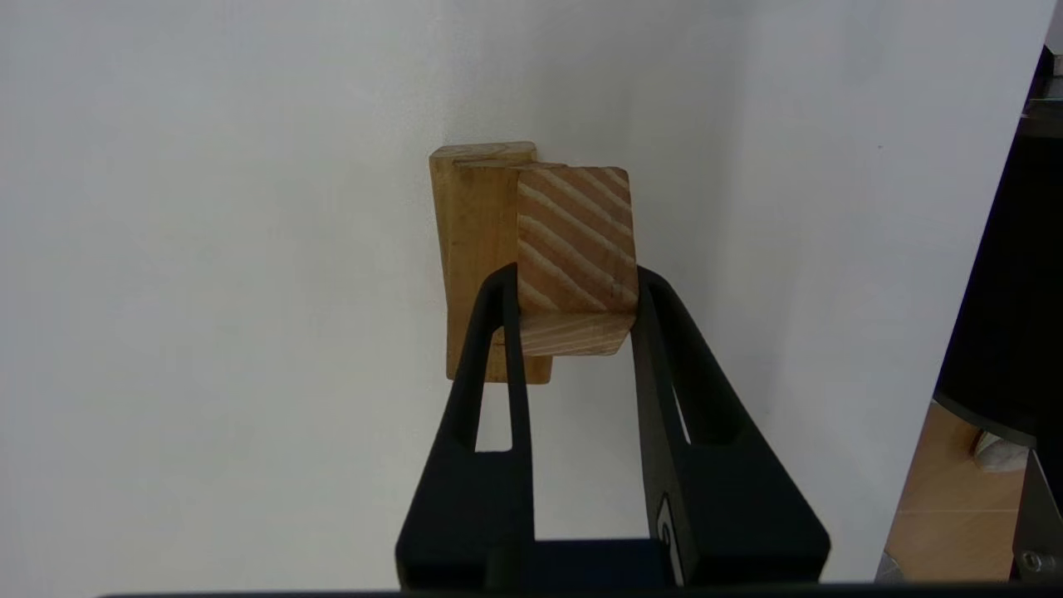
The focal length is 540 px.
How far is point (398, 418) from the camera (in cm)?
20.0
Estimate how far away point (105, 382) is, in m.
0.19
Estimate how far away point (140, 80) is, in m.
0.15
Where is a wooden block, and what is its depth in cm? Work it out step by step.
Position in the image: (577, 272)
Endpoints: (575, 167), (578, 354)
Size in the image = √((578 - 575)² + (354 - 167)²) = 187 px
Physical size ≈ 4.3 cm
Depth = focal length × physical size / size in the image = 540 × 4.3 / 187 = 12.4 cm
